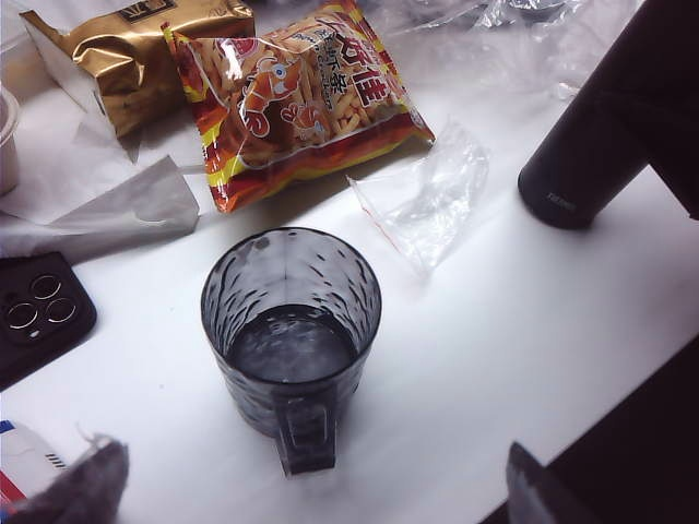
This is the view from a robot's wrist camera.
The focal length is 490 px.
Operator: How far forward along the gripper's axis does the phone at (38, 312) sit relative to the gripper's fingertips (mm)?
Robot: 169
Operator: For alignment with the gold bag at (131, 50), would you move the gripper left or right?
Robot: left
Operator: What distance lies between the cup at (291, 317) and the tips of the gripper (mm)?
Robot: 203
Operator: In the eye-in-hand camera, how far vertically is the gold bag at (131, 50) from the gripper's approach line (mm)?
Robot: up: 42
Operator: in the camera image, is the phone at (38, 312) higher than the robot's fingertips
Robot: yes
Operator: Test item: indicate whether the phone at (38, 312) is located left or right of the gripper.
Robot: left
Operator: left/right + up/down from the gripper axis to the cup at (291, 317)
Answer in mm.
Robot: left: 33 and down: 92
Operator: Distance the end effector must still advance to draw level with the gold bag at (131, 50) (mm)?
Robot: 300
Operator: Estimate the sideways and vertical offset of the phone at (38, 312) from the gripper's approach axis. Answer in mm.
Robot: left: 175 and down: 83
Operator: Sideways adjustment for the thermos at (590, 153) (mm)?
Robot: right: 153
